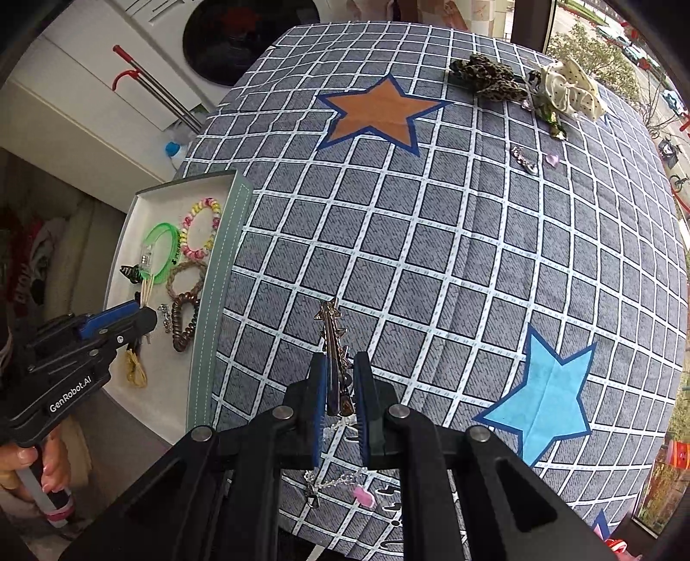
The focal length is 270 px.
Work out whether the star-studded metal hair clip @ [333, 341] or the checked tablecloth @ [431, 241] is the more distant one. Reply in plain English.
Looks like the checked tablecloth.
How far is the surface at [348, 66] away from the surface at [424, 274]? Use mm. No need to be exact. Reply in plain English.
Straight line: 328 millimeters.
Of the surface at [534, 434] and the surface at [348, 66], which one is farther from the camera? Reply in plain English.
Probably the surface at [348, 66].
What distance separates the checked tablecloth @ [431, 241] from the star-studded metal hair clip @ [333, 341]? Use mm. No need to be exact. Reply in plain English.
approx 129 millimeters
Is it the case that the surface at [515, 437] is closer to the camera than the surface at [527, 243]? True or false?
true
